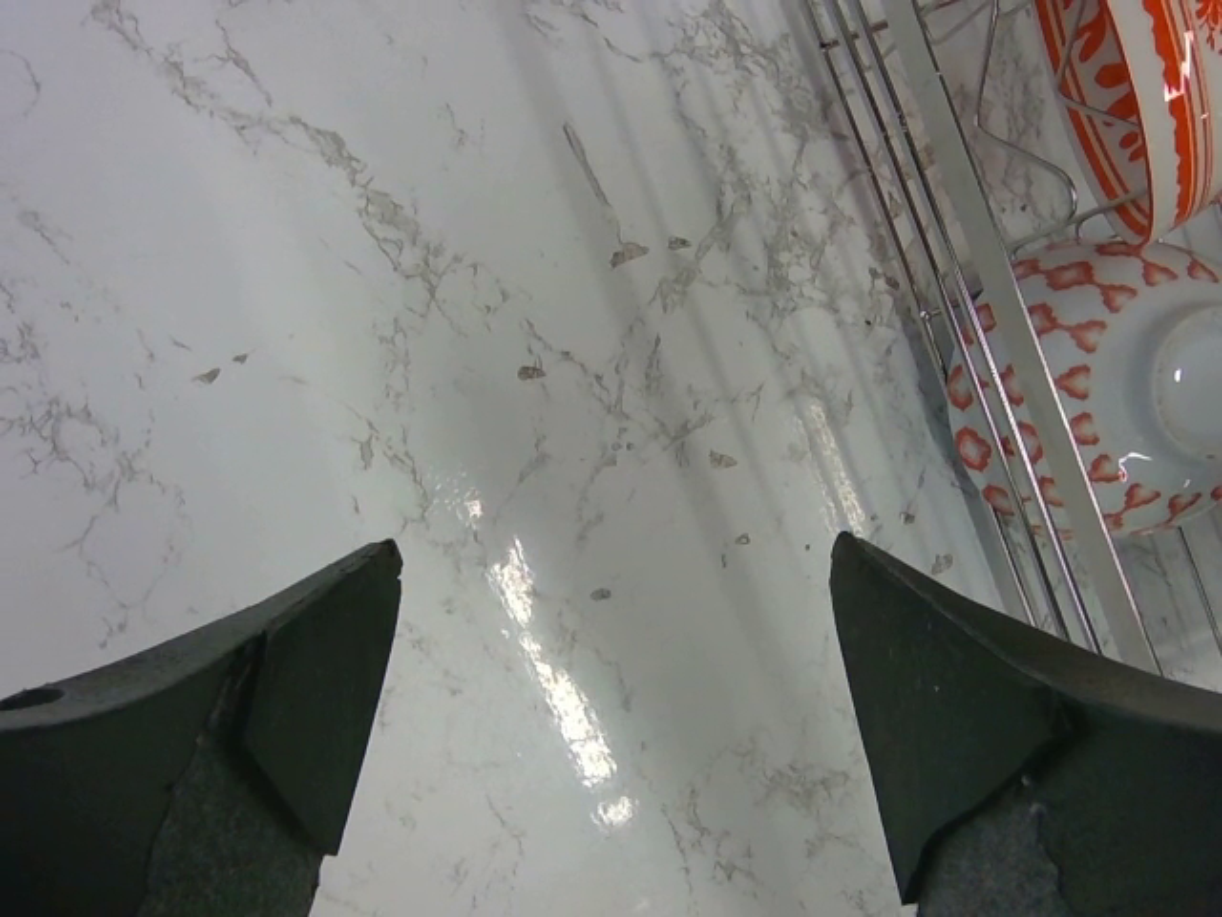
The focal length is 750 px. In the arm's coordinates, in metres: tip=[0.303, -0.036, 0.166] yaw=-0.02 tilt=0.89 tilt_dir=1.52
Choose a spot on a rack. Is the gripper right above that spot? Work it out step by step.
Rack: at (1041, 577)
Spot straight below the gripper: (607, 510)
Offset right in the image ≈ 0.177 m
Offset up in the image ≈ -0.027 m
Image right, in the arm's axes = (cos(yaw), sin(yaw)) = (cos(-0.02), sin(-0.02)) = (1.000, -0.020)
Image up, in the arm's axes = (-sin(yaw), cos(yaw)) = (0.020, 1.000)
Move = offset right × image right + offset up × image up = 0.177 × (1.000, -0.020) + (-0.027) × (0.020, 1.000) = (0.176, -0.031) m
New position = tip + move = (0.303, -0.036) + (0.176, -0.031) = (0.479, -0.067) m
Distance to move = √(0.176² + (-0.031)²) = 0.179 m
Lined up (within 0.02 m)? 0.179 ≥ 0.02, so no
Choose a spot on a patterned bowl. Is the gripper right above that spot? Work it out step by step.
Patterned bowl: at (1127, 316)
Spot straight below the gripper: (607, 510)
Offset right in the image ≈ 0.168 m
Offset up in the image ≈ 0.065 m
Image right, in the arm's axes = (cos(yaw), sin(yaw)) = (cos(-0.02), sin(-0.02)) = (1.000, -0.020)
Image up, in the arm's axes = (-sin(yaw), cos(yaw)) = (0.020, 1.000)
Move = offset right × image right + offset up × image up = 0.168 × (1.000, -0.020) + 0.065 × (0.020, 1.000) = (0.169, 0.062) m
New position = tip + move = (0.303, -0.036) + (0.169, 0.062) = (0.472, 0.026) m
Distance to move = √(0.169² + 0.062²) = 0.180 m
Lined up (within 0.02 m)? 0.180 ≥ 0.02, so no
